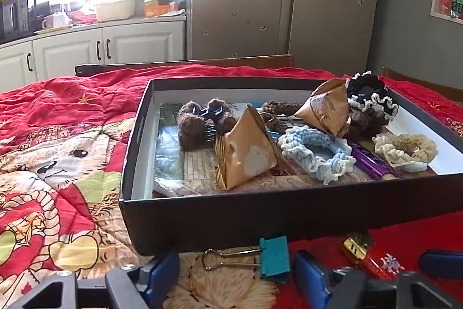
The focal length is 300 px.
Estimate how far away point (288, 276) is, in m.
0.157
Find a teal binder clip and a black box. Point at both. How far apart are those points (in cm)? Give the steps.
Teal binder clip: at (275, 258), depth ≈ 16.0 cm
Black box: at (301, 208), depth ≈ 16.4 cm
Difference across the image ≈ 3.1 cm
Depth difference = 16.4 − 16.0 = 0.4 cm
Distance = √(difference across the image² + depth difference²) = √(3.1² + 0.4²) = 3.1 cm
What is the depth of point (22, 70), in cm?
130.0
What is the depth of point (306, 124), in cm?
26.9
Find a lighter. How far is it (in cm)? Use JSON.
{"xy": [374, 256], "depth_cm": 16.0}
